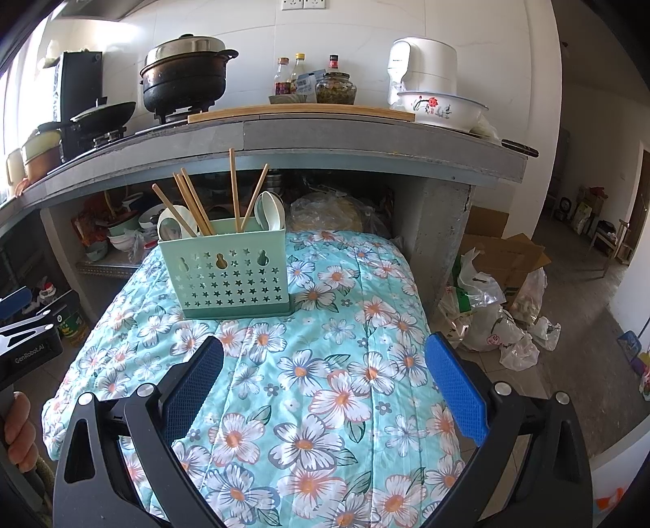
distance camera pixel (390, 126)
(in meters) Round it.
It's roughly 0.39 m from the lens.

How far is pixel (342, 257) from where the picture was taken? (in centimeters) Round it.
51 cm.

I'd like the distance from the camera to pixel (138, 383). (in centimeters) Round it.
Pixel (138, 383) sits about 25 cm away.

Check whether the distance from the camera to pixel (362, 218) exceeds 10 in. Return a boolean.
True

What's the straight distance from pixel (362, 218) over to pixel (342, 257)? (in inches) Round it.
Approximately 10 in.

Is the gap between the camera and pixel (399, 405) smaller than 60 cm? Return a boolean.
True

